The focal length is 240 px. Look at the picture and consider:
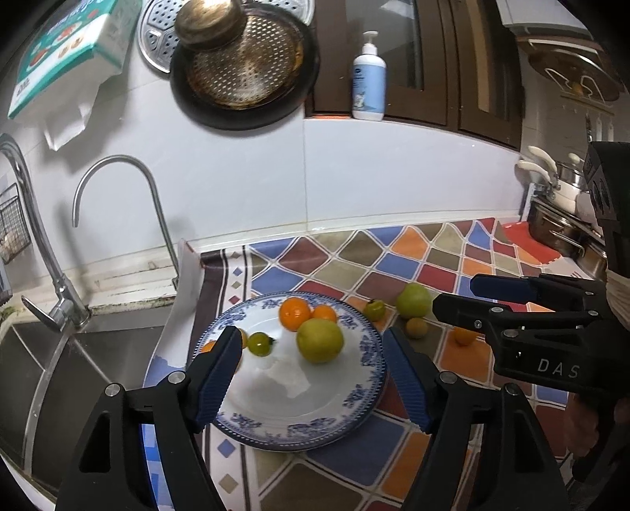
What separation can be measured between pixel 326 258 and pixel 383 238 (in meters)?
0.120

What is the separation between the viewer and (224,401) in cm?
20.6

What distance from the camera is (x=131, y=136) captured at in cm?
27.3

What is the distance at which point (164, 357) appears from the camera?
251mm

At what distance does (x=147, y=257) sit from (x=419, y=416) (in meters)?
0.481

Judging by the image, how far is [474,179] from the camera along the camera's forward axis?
47.7 cm

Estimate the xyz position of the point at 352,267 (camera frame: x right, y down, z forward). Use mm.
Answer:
(71, 1, 422)

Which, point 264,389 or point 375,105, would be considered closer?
point 264,389

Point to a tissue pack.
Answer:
(66, 51)

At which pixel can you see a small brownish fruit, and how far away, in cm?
[416,327], 27.2 cm

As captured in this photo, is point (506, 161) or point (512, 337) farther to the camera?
point (506, 161)

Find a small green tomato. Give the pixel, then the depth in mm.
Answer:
(259, 344), 254 mm

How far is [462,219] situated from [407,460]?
21.49 inches

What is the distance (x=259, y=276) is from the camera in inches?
15.99

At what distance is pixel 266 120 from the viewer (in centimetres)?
31.6

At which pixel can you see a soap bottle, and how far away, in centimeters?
(368, 79), 32.4 centimeters

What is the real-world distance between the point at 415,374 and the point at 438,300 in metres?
0.073

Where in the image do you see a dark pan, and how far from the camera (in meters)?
[244, 66], 0.238 meters

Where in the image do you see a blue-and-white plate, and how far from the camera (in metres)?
[354, 397], 0.209 metres

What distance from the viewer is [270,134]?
0.343m

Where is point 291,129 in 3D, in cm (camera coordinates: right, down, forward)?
(-3.4, -22.4, 34.7)

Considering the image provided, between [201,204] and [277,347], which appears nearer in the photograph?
[277,347]

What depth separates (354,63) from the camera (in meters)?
0.319
